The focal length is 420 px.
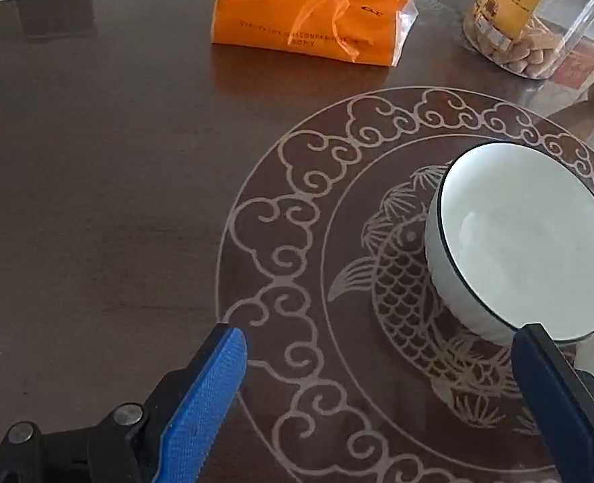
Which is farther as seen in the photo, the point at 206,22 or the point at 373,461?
the point at 206,22

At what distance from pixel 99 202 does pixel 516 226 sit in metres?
0.240

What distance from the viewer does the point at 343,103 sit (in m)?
0.278

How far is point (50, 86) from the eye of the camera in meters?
0.259

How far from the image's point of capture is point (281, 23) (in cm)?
26.8

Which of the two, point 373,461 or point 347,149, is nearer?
point 373,461

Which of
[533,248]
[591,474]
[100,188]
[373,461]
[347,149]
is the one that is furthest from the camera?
[347,149]

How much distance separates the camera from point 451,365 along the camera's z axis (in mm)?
203

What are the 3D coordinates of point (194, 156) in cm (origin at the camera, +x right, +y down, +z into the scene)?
(-6.4, -5.1, 24.5)

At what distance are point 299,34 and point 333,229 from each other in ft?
0.496

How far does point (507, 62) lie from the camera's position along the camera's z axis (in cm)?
31.8

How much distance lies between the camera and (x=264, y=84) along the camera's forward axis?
278mm

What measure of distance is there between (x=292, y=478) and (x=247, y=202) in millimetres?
148

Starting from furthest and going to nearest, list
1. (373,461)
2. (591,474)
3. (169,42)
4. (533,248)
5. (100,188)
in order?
(169,42) > (100,188) > (533,248) > (373,461) > (591,474)

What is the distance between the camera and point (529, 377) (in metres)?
0.093

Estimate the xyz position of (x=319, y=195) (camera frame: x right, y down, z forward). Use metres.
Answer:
(0.013, -0.027, 0.242)

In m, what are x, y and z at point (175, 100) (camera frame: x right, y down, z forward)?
(-0.086, -0.093, 0.264)

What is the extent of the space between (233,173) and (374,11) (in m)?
0.159

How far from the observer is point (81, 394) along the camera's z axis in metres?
0.177

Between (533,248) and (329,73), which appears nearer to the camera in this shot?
(533,248)

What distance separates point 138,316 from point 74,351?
4.1 cm

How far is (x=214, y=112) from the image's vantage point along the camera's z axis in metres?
0.262

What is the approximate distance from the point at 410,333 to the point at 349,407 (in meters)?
0.052
